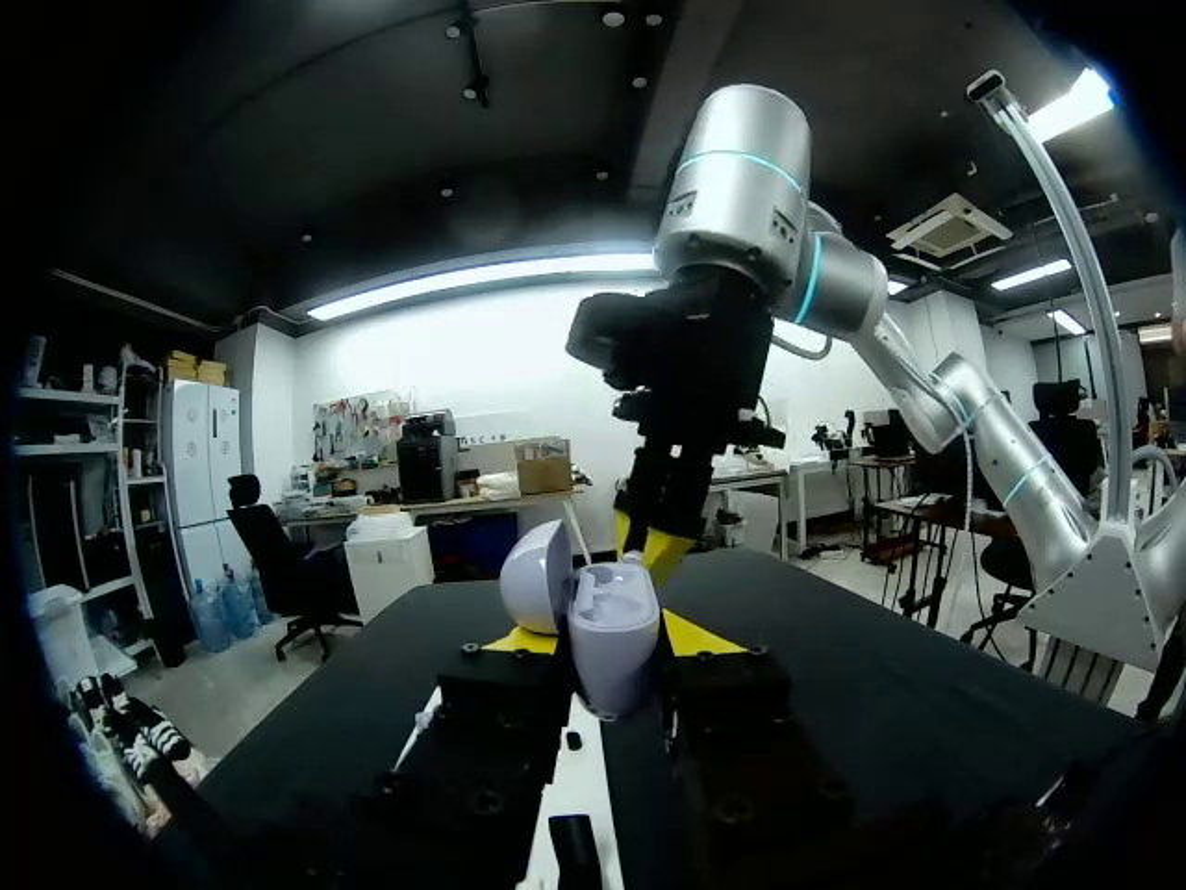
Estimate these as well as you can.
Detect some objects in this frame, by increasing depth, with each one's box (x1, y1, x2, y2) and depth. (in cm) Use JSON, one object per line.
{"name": "white cabinet", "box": [345, 527, 434, 621], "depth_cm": 185.8}
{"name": "white desk", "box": [710, 469, 789, 562], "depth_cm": 242.5}
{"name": "white desk", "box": [280, 488, 591, 564], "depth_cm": 244.7}
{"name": "cardboard box", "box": [517, 456, 573, 495], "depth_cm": 248.2}
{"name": "black coffee machine", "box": [397, 410, 458, 502], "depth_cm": 252.4}

